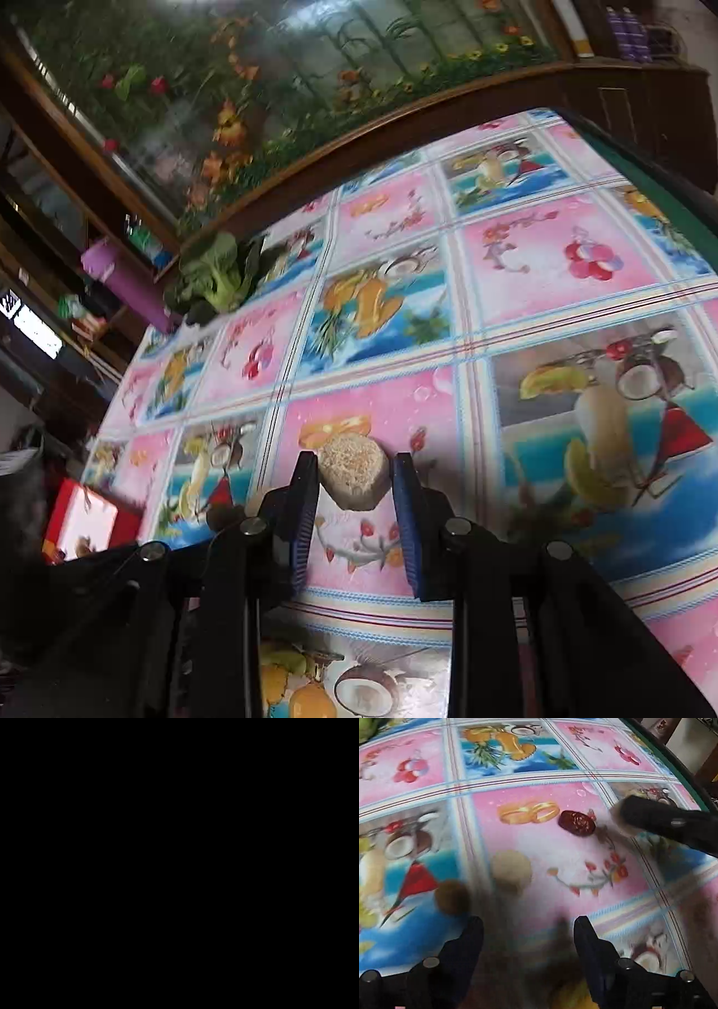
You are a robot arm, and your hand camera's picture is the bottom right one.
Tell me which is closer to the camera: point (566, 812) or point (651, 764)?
point (566, 812)

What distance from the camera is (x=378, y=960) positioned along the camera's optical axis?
0.100 metres

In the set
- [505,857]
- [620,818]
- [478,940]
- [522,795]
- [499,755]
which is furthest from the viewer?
[499,755]

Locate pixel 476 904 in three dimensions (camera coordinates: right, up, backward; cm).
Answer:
(-4.0, -2.6, -13.3)

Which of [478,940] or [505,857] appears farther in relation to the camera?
[505,857]

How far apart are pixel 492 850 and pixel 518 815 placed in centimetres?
4.0

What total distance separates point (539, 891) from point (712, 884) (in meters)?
0.203

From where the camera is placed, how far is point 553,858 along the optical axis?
161 millimetres

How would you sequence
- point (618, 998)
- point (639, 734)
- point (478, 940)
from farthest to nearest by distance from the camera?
1. point (639, 734)
2. point (478, 940)
3. point (618, 998)

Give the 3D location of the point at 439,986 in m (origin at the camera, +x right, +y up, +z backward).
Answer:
(-0.036, -0.046, -0.066)

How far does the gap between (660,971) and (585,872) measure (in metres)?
0.100

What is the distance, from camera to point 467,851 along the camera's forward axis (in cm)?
15.0

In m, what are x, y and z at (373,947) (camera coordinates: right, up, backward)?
(-0.106, -0.054, -0.103)

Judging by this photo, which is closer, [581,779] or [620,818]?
[620,818]

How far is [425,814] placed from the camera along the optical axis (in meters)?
0.158

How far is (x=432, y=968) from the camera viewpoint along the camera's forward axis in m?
0.069

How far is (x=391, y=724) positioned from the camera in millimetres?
227

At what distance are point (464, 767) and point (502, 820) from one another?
7.9 centimetres

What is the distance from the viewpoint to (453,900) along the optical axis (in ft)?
0.387

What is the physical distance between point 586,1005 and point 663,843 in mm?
169

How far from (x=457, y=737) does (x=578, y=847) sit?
19.6cm

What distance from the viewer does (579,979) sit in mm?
123

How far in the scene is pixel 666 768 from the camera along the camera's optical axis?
0.953 feet
